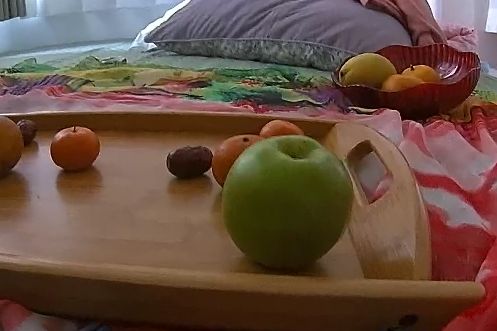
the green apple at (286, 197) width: 5.4 centimetres
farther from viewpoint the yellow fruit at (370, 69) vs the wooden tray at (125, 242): the yellow fruit
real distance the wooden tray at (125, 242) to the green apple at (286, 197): 8.8 centimetres
